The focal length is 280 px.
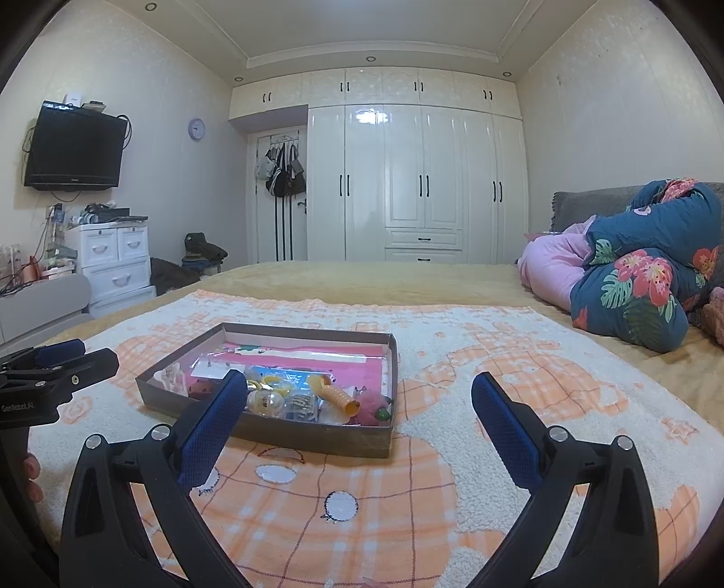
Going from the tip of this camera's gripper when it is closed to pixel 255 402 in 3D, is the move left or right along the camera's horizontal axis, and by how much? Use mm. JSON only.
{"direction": "left", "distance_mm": 100}

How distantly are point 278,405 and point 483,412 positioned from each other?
0.681 ft

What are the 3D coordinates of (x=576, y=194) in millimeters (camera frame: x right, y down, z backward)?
(1631, -772, -1507)

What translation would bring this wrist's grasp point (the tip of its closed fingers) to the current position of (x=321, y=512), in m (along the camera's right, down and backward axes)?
(-0.029, 0.122, -0.029)

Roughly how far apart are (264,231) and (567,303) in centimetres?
341.1

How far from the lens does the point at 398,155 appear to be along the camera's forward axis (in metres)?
2.540

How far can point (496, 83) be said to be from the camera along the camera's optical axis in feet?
7.188

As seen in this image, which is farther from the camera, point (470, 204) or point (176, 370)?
point (470, 204)

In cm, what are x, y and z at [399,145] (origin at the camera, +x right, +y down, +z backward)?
(41.2, -154.4, -251.4)

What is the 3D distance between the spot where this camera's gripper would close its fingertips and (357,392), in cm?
17.7

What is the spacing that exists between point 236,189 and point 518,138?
11.096 feet

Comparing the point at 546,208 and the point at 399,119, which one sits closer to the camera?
the point at 546,208

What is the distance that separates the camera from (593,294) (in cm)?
48.3

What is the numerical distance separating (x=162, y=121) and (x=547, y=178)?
352.6 cm

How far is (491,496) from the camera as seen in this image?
155mm

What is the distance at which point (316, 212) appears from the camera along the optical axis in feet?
9.006

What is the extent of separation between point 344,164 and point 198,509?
2.901 metres

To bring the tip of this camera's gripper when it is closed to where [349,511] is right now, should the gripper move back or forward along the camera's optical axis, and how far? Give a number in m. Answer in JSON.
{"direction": "forward", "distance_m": 0.030}

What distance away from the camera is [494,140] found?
238.2 cm

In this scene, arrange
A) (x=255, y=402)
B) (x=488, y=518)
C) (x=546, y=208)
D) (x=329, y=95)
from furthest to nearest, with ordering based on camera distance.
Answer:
1. (x=329, y=95)
2. (x=546, y=208)
3. (x=255, y=402)
4. (x=488, y=518)

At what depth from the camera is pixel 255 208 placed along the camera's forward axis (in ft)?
10.867

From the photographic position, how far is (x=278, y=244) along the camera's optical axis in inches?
133.68

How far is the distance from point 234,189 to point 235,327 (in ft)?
10.300

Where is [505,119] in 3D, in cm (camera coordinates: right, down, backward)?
(161.8, -197.7, -229.7)

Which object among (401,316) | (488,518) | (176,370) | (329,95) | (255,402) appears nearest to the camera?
(488,518)

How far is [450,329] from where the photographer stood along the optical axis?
20.57 inches

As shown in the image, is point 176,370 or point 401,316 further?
point 401,316
